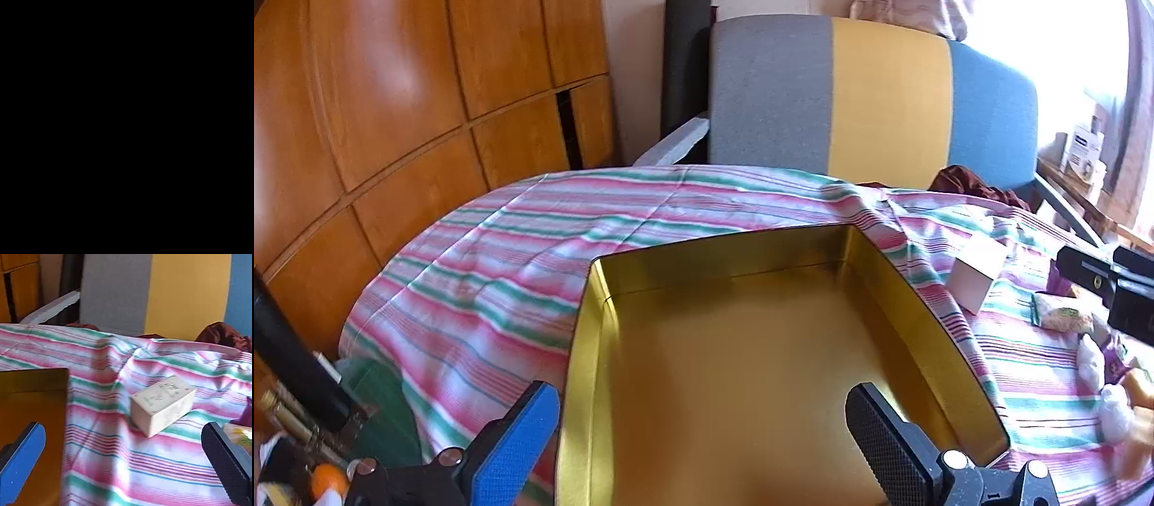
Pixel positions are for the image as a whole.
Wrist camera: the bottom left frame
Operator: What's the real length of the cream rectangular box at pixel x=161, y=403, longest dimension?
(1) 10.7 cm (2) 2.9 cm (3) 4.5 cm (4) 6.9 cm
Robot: 1
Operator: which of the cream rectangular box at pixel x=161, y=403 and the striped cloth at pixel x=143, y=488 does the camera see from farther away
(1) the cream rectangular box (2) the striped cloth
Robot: 1
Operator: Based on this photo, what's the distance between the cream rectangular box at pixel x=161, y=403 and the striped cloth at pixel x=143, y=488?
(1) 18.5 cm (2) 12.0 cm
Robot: 2
